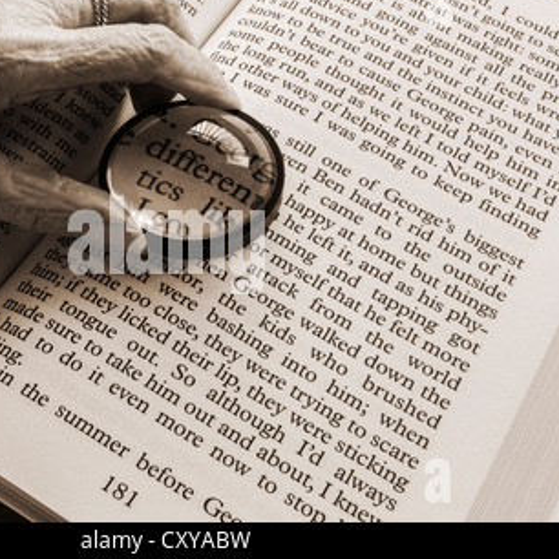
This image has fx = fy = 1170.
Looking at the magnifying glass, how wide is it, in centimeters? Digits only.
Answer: 4.4
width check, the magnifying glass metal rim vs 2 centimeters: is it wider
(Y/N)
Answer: Y
